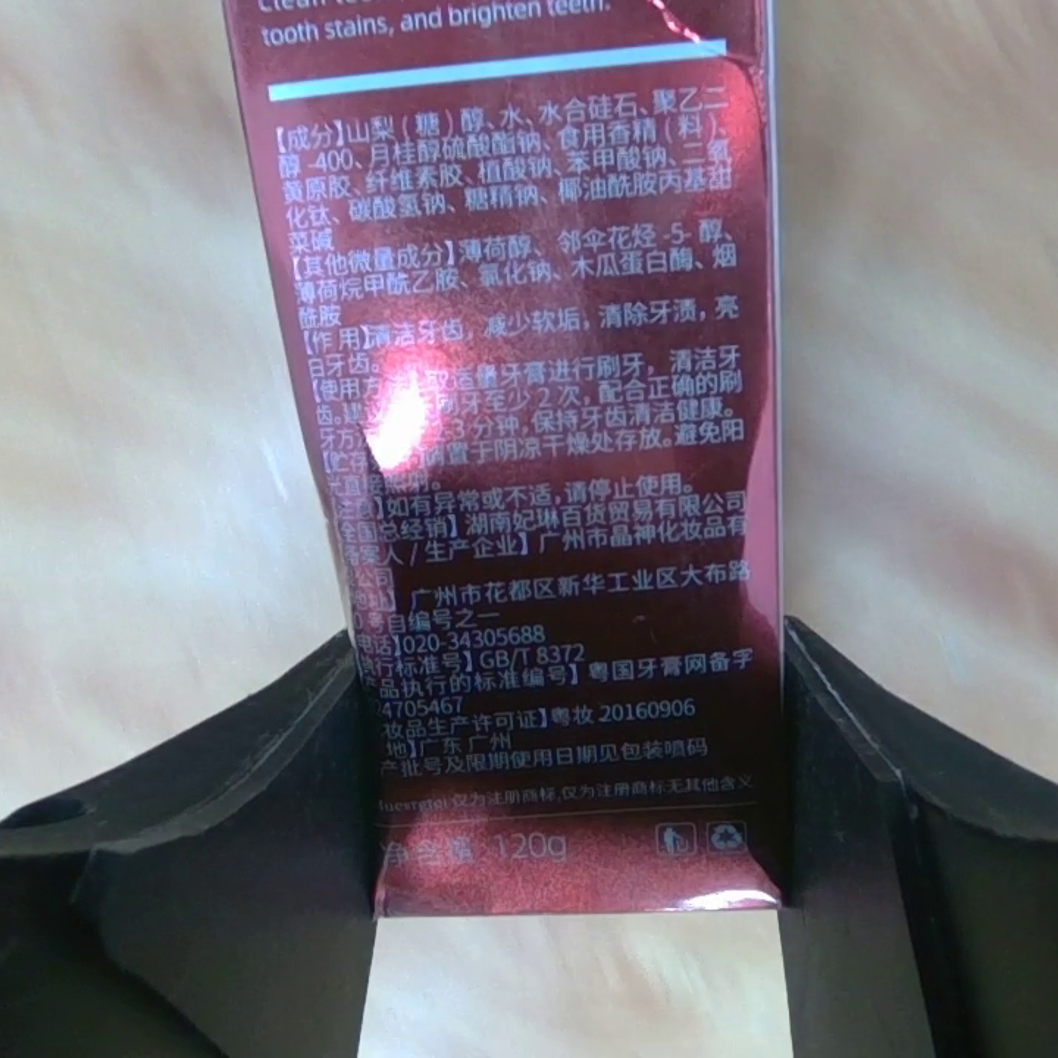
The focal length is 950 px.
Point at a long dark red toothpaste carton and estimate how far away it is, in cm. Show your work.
Location: (532, 332)
Opposite edges: (308, 459), (779, 449)
Size in the image = sqrt((779 - 308)**2 + (459 - 449)**2) = 471 px
True size ~ 5.5 cm
Depth = focal length * true size / size in the image = 950 * 5.5 / 471 = 11.1 cm
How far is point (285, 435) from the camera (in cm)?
15.4
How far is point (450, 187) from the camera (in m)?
0.10
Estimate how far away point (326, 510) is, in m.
0.11
